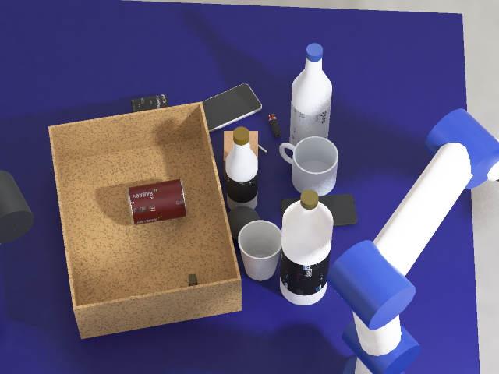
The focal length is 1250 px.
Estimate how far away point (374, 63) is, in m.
2.634
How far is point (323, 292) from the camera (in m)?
2.332
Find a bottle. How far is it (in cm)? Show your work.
Pixel: (242, 171)
Opposite edges: (226, 168), (257, 168)
Span in the image = 257 - 226 = 31 px
Actual span ≈ 5.8 cm
Depth = focal length · actual span / span in the image = 1250 · 5.8 / 31 = 233.9 cm
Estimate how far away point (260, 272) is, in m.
2.319
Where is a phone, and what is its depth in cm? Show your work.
Pixel: (230, 107)
Opposite edges: (205, 117), (255, 95)
Span in the image = √((255 - 205)² + (117 - 95)²) = 55 px
Actual span ≈ 11.3 cm
Depth = focal length · actual span / span in the image = 1250 · 11.3 / 55 = 256.8 cm
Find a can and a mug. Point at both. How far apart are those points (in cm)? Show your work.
Can: at (157, 202), depth ≈ 236.8 cm
Mug: at (313, 164), depth ≈ 249.3 cm
Offset in the image plane ≈ 31.0 cm
Depth offset = 249.3 - 236.8 = 12.5 cm
Distance = √(offset in the image plane² + depth offset²) = √(31.0² + 12.5²) = 33.4 cm
